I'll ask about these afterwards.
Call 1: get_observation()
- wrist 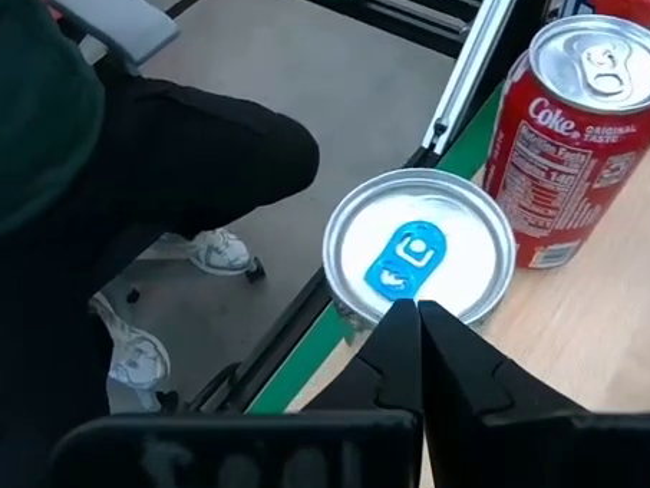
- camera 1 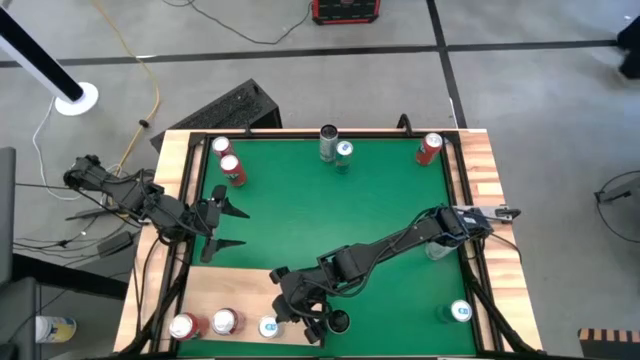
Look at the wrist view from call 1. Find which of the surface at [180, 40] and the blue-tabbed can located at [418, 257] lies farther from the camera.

The farther one is the surface at [180, 40].

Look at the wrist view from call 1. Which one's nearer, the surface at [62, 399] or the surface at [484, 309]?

the surface at [484, 309]

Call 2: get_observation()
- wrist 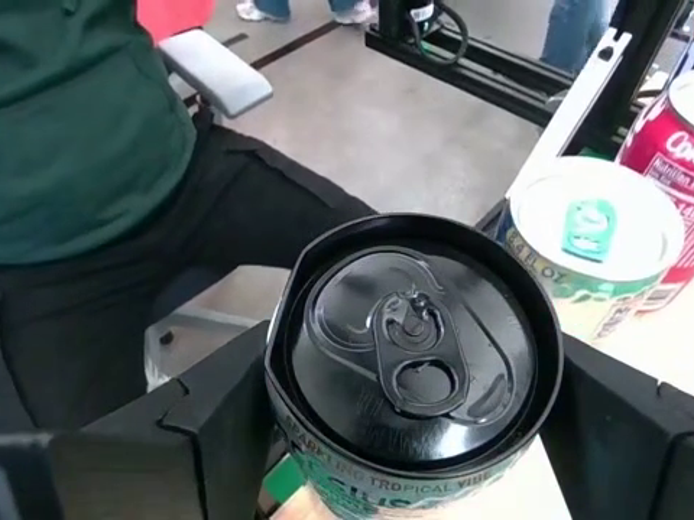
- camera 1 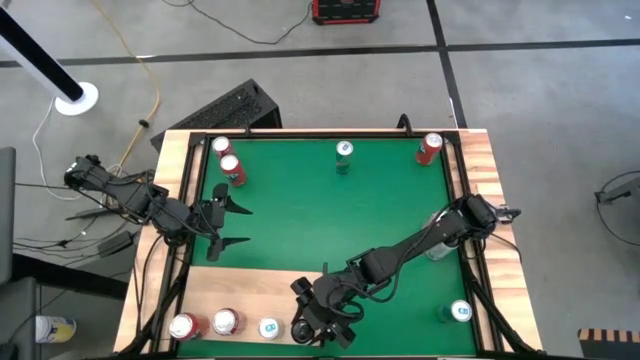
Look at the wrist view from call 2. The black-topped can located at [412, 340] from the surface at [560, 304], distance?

roughly 81 millimetres

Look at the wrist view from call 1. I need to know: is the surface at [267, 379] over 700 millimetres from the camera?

no

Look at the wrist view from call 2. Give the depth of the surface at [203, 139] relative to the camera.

706 millimetres, roughly.

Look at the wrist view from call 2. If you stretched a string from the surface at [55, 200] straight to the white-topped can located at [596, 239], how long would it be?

I get 588 millimetres.

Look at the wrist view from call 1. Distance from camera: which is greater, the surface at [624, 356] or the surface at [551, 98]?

It's the surface at [624, 356].

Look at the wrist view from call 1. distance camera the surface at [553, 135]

I'd estimate 167 millimetres.

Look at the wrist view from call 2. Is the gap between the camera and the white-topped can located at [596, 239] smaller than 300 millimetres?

yes

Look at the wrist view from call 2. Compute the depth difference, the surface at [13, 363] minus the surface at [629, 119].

About 157 millimetres further away.

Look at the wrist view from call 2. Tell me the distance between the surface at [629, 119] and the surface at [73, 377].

Somewhere around 672 millimetres.

